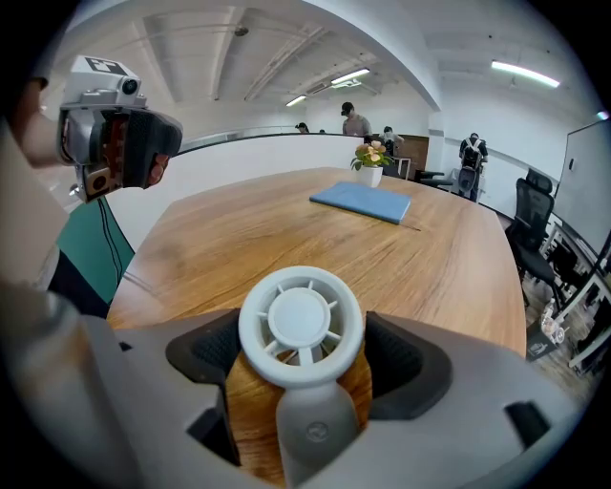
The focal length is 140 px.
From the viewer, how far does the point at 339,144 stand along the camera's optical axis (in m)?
0.97

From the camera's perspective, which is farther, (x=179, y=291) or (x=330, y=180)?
(x=330, y=180)

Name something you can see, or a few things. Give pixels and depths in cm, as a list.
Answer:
- fan (301, 326): 7.0 cm

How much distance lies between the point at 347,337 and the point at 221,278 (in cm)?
15.3

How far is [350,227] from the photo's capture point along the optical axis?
9.24 inches

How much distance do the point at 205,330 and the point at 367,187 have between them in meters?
0.43

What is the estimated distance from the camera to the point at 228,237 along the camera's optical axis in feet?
0.76

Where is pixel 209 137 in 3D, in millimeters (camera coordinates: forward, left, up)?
(3793, 3417, 3675)

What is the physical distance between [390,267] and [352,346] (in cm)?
12.3

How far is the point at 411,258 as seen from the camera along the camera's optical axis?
0.16 m

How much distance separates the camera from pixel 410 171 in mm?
3546

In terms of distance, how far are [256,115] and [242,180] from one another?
18.897 ft

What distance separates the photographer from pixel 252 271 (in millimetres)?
164

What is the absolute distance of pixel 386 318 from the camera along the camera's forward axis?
0.07m

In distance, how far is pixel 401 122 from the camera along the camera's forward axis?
9.798 feet

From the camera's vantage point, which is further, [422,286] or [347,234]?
[347,234]

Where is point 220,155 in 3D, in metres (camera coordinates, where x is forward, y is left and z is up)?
(0.595, 0.438, 0.437)

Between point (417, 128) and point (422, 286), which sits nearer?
point (422, 286)
